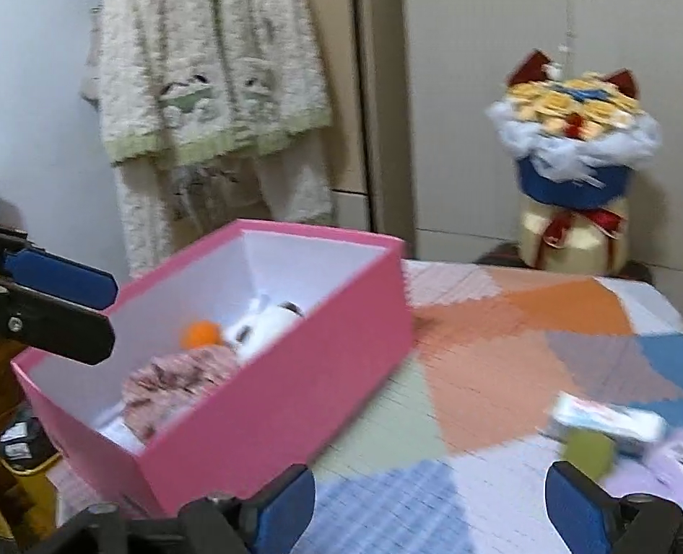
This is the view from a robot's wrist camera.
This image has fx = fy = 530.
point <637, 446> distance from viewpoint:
32.6cm
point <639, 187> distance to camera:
94.5cm
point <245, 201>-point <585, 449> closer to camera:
point <585, 449>
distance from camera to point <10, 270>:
22.0cm
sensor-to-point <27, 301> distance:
16.4cm
